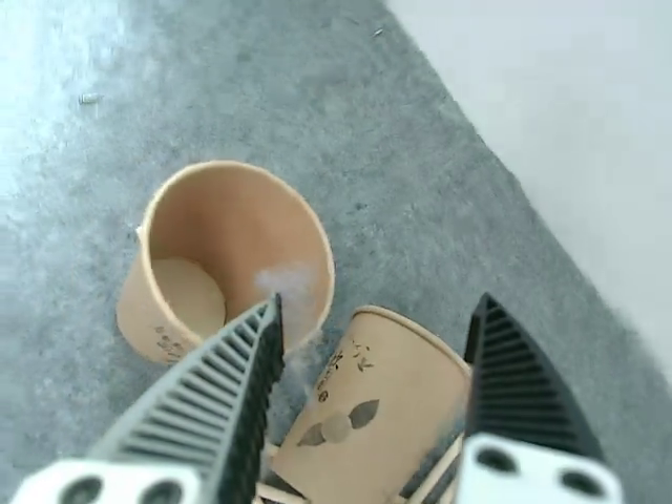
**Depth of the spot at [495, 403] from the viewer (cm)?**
about 9.1 centimetres

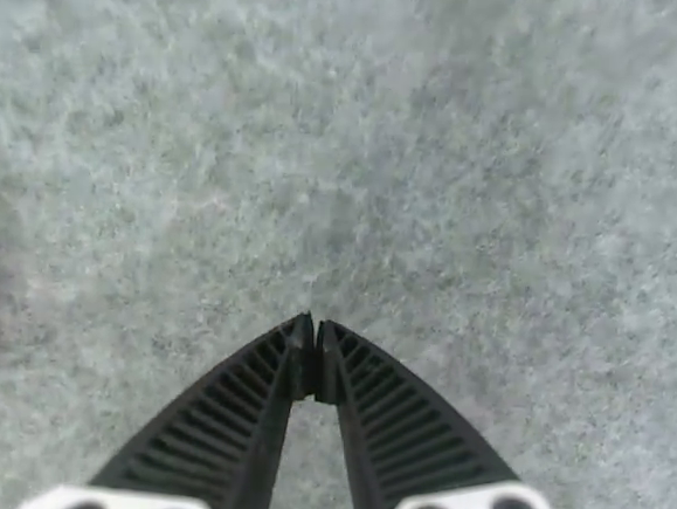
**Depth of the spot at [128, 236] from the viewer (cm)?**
about 15.1 centimetres

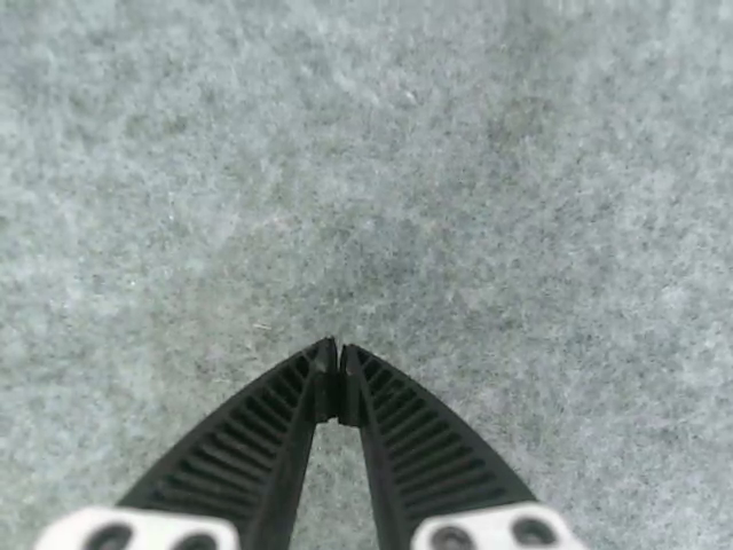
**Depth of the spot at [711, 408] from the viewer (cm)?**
about 16.1 centimetres

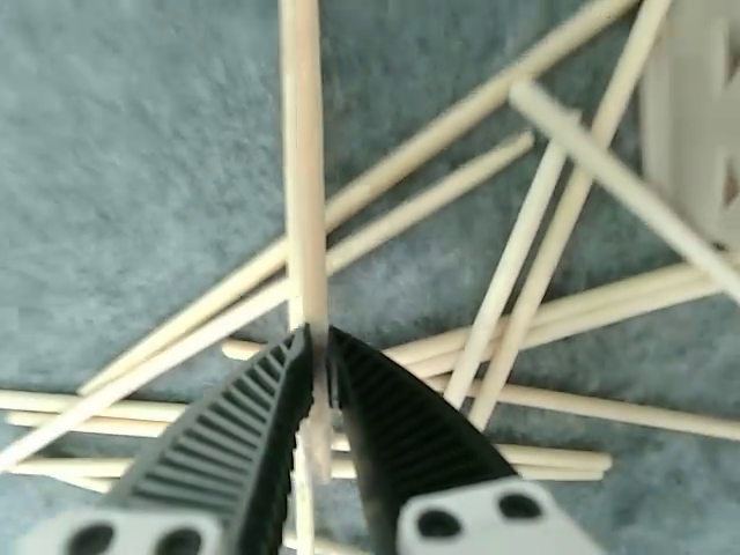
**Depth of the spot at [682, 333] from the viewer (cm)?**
about 14.6 centimetres

